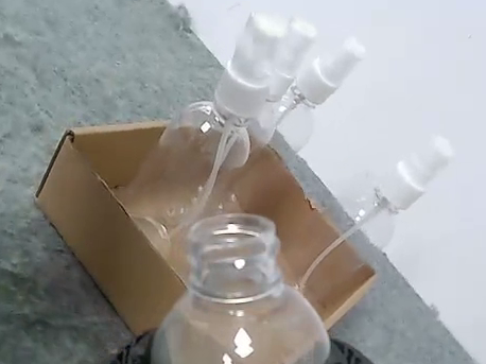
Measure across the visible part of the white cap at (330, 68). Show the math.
Real size ≈ 1.9 cm
Edge pixels: (320, 57), (343, 81)
Apparent size = √((343 − 320)² + (81 − 57)²) = 33 px
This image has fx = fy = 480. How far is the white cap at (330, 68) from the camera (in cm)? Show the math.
Depth = focal length × real size ÷ apparent size = 480 × 1.9 ÷ 33 = 27.6 cm
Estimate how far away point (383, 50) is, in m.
0.427
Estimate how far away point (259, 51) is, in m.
0.195
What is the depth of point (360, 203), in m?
0.287
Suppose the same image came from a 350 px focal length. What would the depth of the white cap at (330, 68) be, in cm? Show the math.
Depth = focal length × real size ÷ apparent size = 350 × 1.9 ÷ 33 = 20.2 cm
